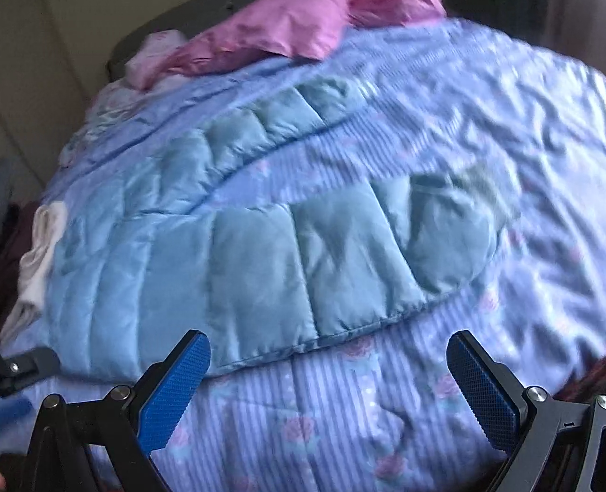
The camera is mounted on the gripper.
point (313,166)/point (234,4) farther from lens: Point (234,4)
point (177,190) or point (287,235) farther away: Point (177,190)
point (494,195) camera depth: 18 cm
closer to viewer point (339,166) vs point (250,376): Point (250,376)
d(point (313,166), point (250,376)): 22 cm
